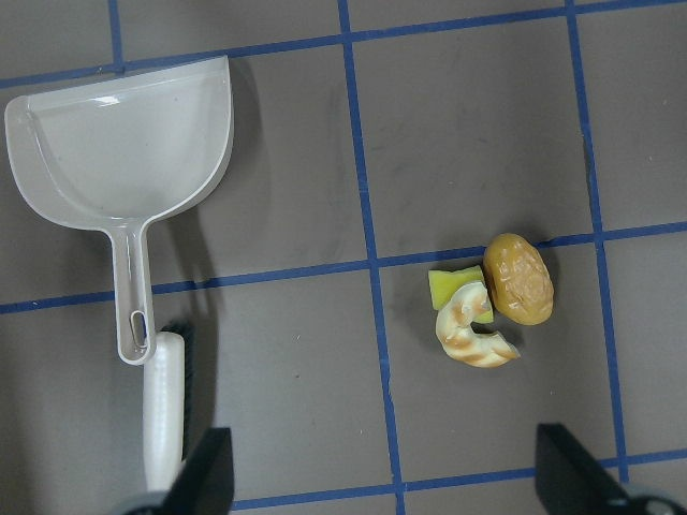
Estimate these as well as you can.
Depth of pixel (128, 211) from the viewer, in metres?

0.519 m

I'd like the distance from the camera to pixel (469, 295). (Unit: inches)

18.1 in

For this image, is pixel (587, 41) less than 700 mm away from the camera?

Yes

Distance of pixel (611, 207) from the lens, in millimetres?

517 mm

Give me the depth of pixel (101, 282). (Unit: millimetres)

525 mm

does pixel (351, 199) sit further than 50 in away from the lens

No

